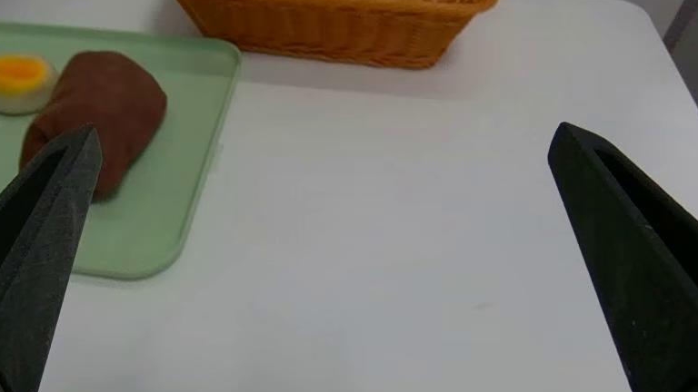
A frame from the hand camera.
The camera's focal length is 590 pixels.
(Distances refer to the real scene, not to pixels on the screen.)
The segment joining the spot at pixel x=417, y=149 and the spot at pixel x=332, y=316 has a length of 0.166 m.
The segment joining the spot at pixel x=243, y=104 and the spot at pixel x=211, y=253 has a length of 0.154 m.
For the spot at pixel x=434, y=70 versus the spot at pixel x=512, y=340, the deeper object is the spot at pixel x=434, y=70.
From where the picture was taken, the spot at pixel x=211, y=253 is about 0.391 m away.
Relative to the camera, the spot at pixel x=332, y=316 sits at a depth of 0.370 m.
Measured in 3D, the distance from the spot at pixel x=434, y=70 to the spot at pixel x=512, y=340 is 0.268 m.
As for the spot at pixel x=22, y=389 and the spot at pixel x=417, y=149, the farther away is the spot at pixel x=417, y=149.
